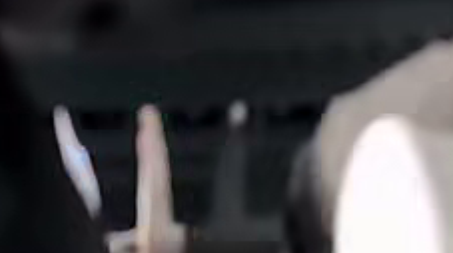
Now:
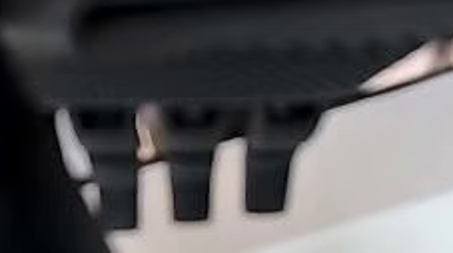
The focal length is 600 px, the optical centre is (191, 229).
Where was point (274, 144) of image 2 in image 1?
on the gripper
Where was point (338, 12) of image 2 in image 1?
on the gripper
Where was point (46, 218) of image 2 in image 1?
on the gripper
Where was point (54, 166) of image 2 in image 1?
on the gripper
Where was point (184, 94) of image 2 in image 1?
on the gripper
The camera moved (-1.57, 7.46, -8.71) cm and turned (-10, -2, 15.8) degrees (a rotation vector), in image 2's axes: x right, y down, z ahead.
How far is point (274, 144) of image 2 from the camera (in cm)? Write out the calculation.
In image 1: it moves with the camera, so can't triangulate
Depth ≈ 15.7 cm
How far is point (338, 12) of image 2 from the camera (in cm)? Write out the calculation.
In image 1: it moves with the camera, so can't triangulate
Depth ≈ 6.4 cm
